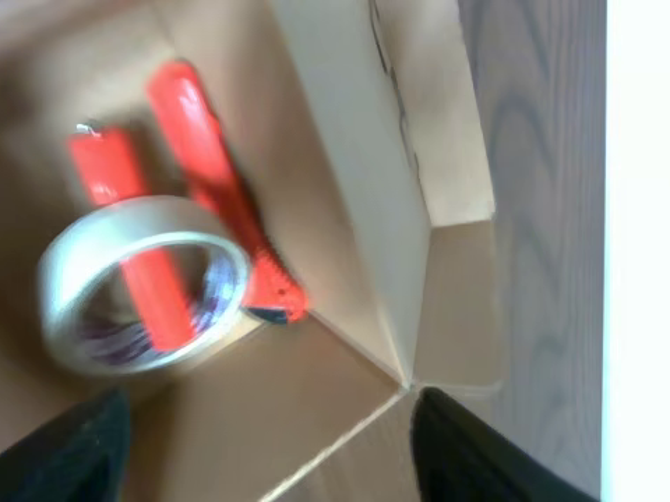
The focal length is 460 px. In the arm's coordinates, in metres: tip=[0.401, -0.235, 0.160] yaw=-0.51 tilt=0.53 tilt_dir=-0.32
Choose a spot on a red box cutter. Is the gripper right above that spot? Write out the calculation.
Red box cutter: pixel (103, 155)
Spot straight below the gripper: (102, 215)
Gap right in the picture ≈ 0.001 m
Gap up in the picture ≈ 0.033 m
Picture right, in the arm's axes = (cos(yaw), sin(yaw)) = (cos(-0.51), sin(-0.51)) = (0.873, -0.488)
Picture up, in the arm's axes = (-sin(yaw), cos(yaw)) = (0.488, 0.873)
Move = gap right × picture right + gap up × picture up = 0.001 × (0.873, -0.488) + 0.033 × (0.488, 0.873) = (0.017, 0.028) m
Target = tip + move = (0.401, -0.235) + (0.017, 0.028) = (0.418, -0.207) m
Length of the move = √(0.017² + 0.028²) = 0.033 m
Lined up (within 0.02 m)? 0.033 ≥ 0.02, so no
